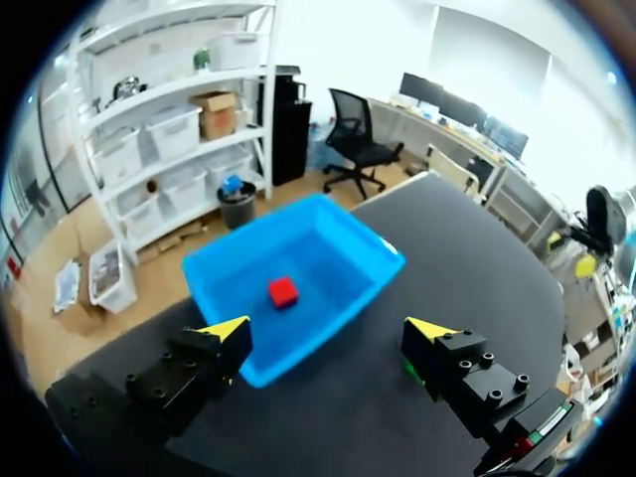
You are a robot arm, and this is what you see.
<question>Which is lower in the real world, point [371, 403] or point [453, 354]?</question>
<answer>point [371, 403]</answer>
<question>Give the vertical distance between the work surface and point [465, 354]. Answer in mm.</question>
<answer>193 millimetres</answer>
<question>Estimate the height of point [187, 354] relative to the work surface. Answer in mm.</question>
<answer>177 millimetres</answer>
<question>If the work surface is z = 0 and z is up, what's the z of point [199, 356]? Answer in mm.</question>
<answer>178 millimetres</answer>
